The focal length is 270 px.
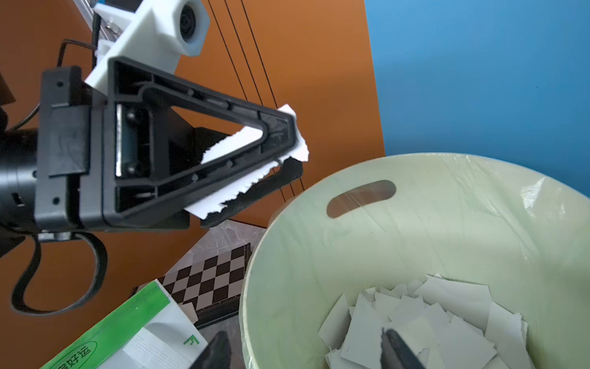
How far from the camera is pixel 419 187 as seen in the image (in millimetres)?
305

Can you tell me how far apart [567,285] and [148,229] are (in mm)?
303

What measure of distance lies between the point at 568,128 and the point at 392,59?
8.80 inches

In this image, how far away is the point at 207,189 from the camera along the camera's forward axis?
11.9 cm

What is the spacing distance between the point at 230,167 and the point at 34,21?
739 millimetres

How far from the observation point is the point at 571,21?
26.1 centimetres

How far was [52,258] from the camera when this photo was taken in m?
0.62

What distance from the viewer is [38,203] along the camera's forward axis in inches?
4.25

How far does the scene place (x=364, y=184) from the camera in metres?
0.32

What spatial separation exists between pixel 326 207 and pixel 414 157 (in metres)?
0.11

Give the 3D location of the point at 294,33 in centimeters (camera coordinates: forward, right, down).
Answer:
(42.6, 0.0, -22.0)

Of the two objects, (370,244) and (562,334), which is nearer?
(562,334)

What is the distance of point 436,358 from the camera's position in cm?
30.6

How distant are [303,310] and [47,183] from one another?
0.849 ft

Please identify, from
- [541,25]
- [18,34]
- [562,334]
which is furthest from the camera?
[18,34]

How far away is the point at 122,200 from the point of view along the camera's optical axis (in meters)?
0.11

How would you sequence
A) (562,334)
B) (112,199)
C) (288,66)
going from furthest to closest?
(288,66), (562,334), (112,199)

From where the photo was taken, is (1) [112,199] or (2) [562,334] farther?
(2) [562,334]

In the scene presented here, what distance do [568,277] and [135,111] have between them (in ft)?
1.03

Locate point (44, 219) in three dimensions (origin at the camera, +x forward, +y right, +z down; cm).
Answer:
(10.8, -9.6, 1.3)

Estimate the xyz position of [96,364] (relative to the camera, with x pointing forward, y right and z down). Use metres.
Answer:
(0.265, -0.192, 0.163)

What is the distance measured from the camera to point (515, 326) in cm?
27.1

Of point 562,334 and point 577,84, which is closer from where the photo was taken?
point 562,334
